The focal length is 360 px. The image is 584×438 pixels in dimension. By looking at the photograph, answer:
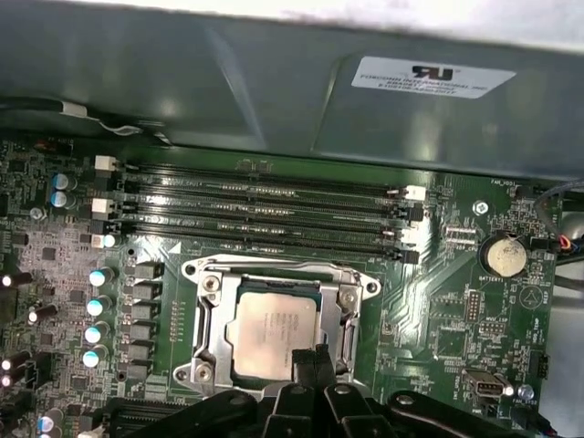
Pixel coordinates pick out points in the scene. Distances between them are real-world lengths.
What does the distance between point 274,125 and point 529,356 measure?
18.1 centimetres

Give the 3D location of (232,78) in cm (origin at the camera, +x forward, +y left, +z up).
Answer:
(8.9, 1.4, 3.6)

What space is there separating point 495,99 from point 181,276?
6.20 inches

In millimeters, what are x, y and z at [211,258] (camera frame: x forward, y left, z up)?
(186, 41, -18)

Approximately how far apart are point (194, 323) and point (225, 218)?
2.20 inches

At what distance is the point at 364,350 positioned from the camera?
18.9cm

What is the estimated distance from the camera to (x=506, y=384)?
178mm

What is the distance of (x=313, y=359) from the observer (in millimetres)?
141

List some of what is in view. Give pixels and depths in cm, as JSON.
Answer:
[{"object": "dull silver square cpu", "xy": [271, 335], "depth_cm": 18.1}, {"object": "thin silvery cpu cover", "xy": [281, 272], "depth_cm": 18.5}]

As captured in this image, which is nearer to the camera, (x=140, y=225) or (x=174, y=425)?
(x=174, y=425)

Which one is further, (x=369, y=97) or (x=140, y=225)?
(x=140, y=225)

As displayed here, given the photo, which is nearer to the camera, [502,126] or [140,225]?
[502,126]

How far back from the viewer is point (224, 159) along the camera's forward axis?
7.29 inches

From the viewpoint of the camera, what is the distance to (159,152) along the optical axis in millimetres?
185

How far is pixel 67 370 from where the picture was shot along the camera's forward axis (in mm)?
189

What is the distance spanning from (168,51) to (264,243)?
12.0 centimetres

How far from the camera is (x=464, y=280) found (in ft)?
0.618

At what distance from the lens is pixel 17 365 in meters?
0.180
